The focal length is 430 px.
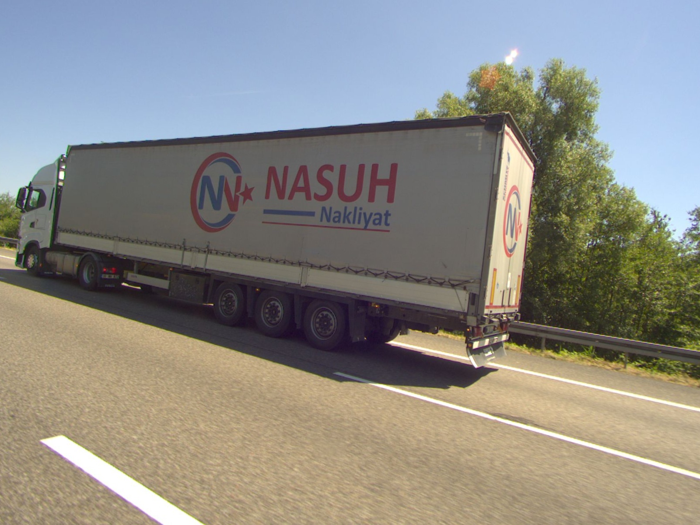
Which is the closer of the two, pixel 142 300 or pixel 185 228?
pixel 185 228

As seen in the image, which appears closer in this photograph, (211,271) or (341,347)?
(341,347)

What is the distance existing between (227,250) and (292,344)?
2.59 meters

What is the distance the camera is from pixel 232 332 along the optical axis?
889cm

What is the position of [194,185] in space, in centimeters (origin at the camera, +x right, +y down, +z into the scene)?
(-365, -174, 1036)

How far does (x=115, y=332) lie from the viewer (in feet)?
23.9

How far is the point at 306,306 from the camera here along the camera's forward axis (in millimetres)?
8335

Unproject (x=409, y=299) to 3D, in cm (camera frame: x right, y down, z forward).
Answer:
(98, 58, 704)

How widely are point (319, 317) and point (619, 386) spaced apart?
603 centimetres

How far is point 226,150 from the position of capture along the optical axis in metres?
9.85

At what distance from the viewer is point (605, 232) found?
26.3 m

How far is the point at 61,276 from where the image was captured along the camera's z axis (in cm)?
1380

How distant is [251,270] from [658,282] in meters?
23.1

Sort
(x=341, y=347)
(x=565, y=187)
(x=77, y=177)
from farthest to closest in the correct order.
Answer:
(x=77, y=177) > (x=341, y=347) > (x=565, y=187)

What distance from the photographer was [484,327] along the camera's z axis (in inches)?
266

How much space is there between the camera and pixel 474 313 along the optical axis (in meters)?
6.46

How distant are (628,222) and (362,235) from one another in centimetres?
2176

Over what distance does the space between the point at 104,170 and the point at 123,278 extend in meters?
3.19

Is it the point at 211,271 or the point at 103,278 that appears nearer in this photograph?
the point at 211,271

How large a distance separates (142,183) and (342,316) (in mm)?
7011

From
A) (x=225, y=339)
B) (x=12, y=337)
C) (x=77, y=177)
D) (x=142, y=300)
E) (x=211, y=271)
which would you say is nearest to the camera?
(x=12, y=337)

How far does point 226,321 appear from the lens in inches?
403

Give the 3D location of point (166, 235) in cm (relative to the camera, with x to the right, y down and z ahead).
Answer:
(-450, -63, 1082)
